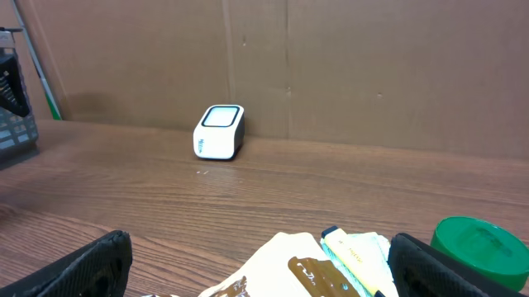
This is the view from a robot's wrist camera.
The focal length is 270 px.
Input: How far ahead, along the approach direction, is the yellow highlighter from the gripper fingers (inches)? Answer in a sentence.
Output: Counting only the direction the gripper points, the yellow highlighter is ahead of the jaw tips by 5.6 inches.
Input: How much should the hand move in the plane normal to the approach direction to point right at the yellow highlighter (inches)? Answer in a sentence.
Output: Lining up the fingers on the yellow highlighter means moving them 3.5 inches right and 5.8 inches down.
